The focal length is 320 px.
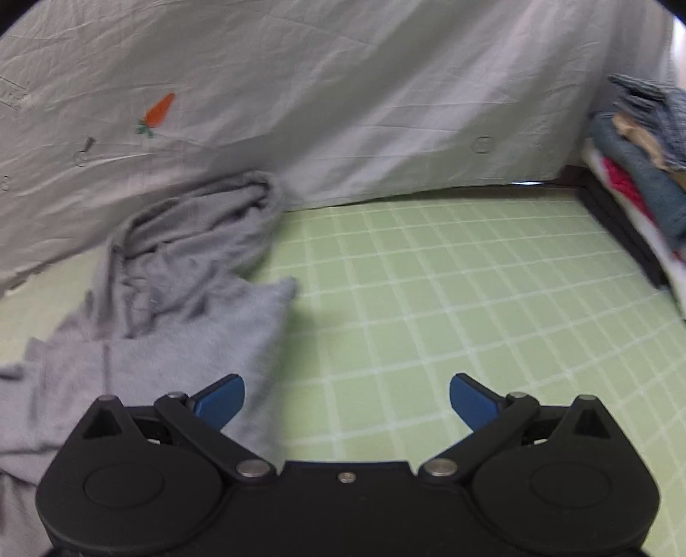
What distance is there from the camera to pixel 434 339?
0.25 m

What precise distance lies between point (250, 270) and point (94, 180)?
1.009ft

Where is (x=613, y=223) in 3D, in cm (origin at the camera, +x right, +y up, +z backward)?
(40.1, 11.3, -35.6)

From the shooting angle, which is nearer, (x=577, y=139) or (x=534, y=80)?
(x=534, y=80)

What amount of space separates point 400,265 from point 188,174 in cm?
31.0

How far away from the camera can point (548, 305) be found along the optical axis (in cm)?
27.2

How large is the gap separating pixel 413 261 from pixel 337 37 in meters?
0.28

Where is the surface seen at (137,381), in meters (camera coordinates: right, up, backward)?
(-0.169, -0.066, -0.208)

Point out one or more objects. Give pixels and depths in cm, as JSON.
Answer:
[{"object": "mat", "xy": [450, 278], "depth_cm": 30.6}, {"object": "wrinkled white sheet", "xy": [343, 85], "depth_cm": 33.3}]

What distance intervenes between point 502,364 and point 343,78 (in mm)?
360

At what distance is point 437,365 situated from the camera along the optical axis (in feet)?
0.77

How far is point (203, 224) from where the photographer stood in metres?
0.38

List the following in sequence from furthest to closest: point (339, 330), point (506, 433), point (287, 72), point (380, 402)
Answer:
point (287, 72)
point (339, 330)
point (380, 402)
point (506, 433)

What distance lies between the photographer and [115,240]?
325mm

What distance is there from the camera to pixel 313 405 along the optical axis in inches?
8.51

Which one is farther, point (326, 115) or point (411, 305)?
point (326, 115)

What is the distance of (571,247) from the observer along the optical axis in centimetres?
34.2

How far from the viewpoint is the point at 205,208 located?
380mm
